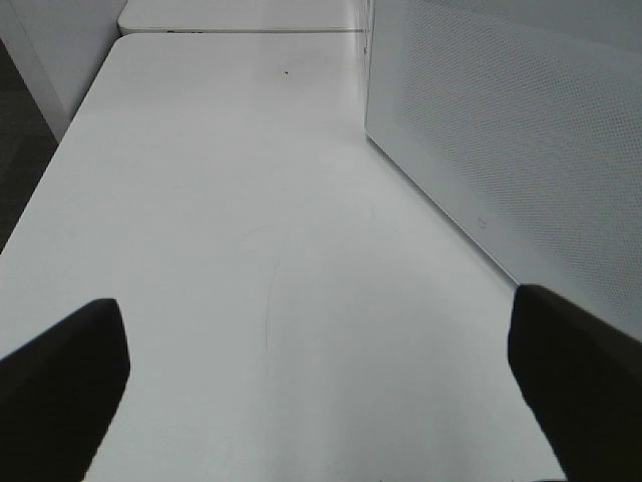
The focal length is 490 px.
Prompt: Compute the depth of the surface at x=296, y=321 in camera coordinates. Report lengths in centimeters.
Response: Around 39.3 centimeters.

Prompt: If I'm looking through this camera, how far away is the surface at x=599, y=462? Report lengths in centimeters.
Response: Its depth is about 8.9 centimeters.

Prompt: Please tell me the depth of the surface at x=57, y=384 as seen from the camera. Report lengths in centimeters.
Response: 9.2 centimeters.

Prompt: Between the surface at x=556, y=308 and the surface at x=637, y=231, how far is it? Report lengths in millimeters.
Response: 224 millimeters or so.

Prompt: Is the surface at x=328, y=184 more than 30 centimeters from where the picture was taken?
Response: Yes.

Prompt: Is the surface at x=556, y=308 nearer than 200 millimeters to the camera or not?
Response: Yes.

